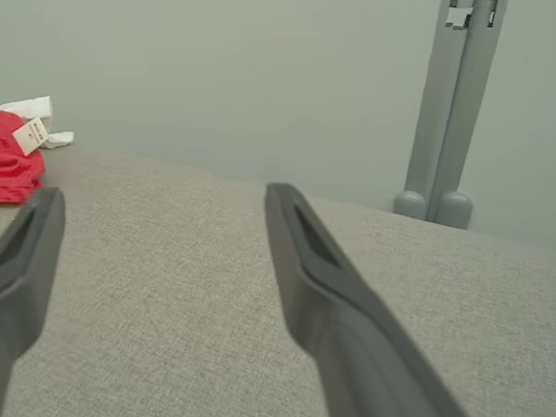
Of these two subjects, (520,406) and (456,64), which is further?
(456,64)

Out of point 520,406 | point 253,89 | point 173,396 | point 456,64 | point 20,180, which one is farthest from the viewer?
point 253,89

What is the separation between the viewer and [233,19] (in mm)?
690

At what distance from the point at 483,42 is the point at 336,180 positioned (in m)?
0.25

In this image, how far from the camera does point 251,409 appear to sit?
0.840 ft

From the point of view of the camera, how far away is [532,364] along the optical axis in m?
0.31

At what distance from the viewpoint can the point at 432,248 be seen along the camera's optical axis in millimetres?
413

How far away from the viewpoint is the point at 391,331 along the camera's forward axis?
0.08 meters

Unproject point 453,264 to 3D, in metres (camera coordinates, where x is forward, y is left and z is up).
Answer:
(0.393, -0.117, -0.037)

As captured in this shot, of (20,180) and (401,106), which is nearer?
(20,180)

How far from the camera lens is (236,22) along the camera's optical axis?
0.69 metres

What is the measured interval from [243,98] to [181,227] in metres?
0.40

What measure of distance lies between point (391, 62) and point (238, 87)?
0.20m

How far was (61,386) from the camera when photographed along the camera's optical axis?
0.823ft

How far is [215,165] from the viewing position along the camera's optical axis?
80.9 cm

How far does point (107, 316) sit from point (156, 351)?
4.0 cm

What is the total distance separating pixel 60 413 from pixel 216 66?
0.58 metres

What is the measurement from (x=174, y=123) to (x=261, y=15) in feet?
0.72

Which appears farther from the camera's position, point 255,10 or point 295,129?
point 295,129

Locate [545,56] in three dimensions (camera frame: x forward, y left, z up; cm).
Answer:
(64.1, -29.6, 17.4)

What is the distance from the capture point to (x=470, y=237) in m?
0.45

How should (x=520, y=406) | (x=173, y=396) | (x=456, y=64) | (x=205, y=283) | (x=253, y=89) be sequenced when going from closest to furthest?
(x=173, y=396)
(x=520, y=406)
(x=205, y=283)
(x=456, y=64)
(x=253, y=89)

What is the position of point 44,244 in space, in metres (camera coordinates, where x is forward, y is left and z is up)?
(0.085, 0.041, -0.007)
